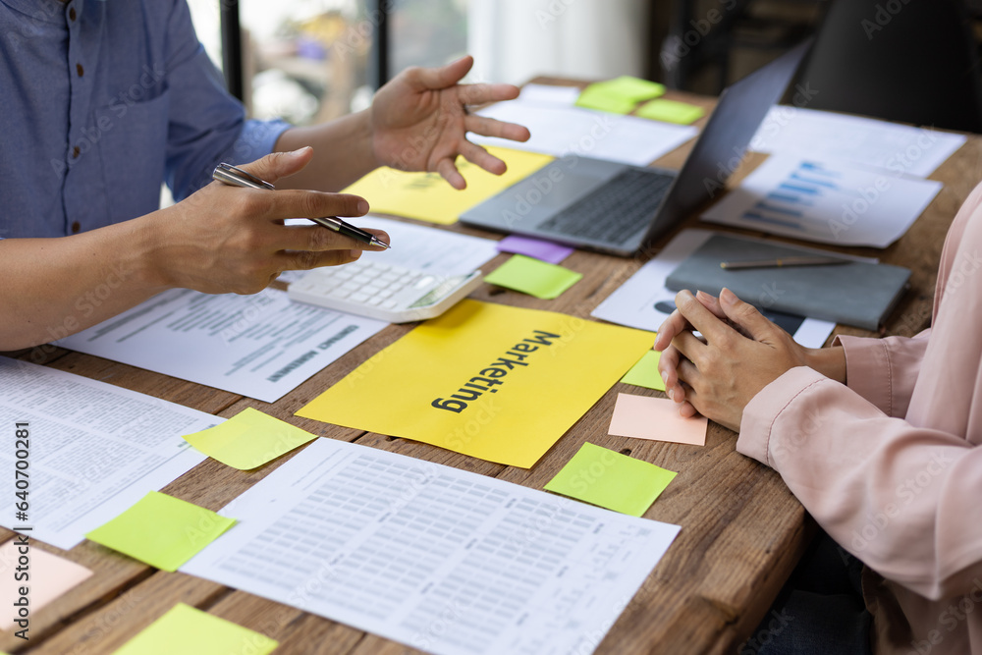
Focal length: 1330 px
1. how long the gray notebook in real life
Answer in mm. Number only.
192
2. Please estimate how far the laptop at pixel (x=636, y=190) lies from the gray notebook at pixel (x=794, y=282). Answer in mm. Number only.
241
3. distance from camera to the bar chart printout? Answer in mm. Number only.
1346
